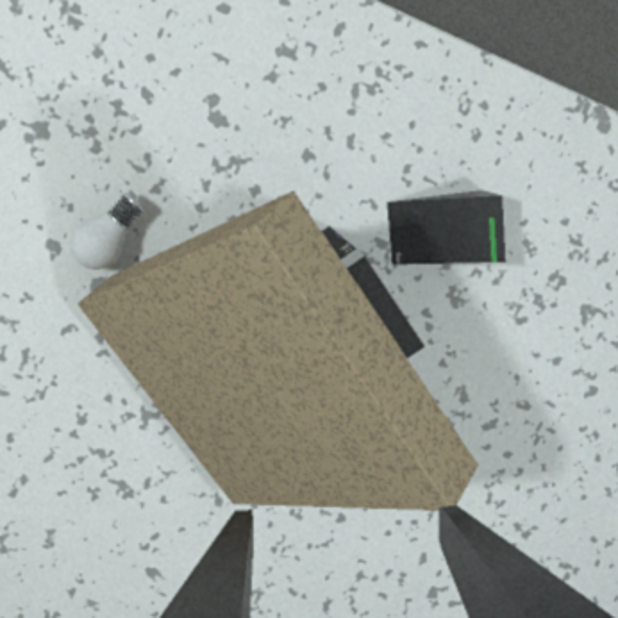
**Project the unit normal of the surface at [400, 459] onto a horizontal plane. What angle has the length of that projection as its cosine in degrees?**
41

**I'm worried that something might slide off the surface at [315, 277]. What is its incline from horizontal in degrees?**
41

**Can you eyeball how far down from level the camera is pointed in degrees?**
73

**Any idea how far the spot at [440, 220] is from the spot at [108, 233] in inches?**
8.4

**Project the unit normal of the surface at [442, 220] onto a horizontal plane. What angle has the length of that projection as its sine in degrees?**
28

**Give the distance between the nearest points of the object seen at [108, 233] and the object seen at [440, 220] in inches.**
6.3

